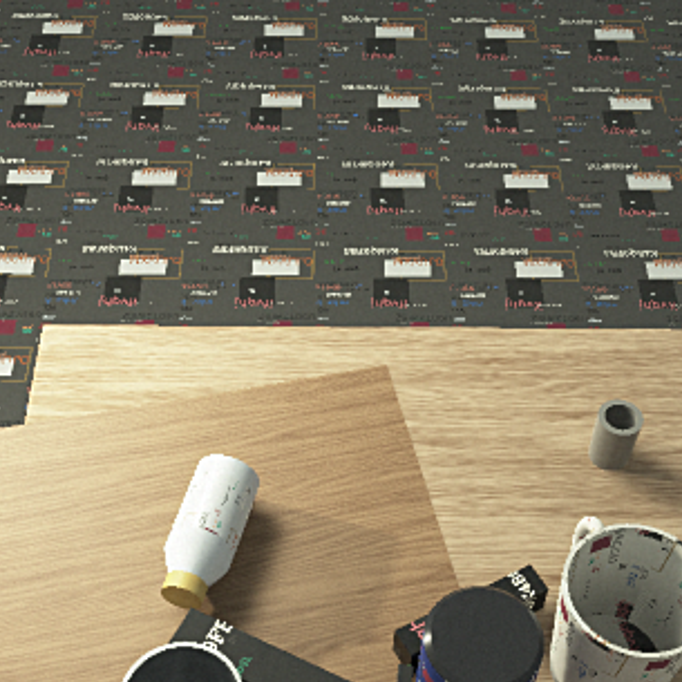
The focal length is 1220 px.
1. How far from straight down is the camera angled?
About 41°
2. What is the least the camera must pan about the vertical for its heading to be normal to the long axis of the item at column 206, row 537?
About 75°
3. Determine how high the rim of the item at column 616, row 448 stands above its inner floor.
About 4 cm
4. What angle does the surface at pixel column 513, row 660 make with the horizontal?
About 0°
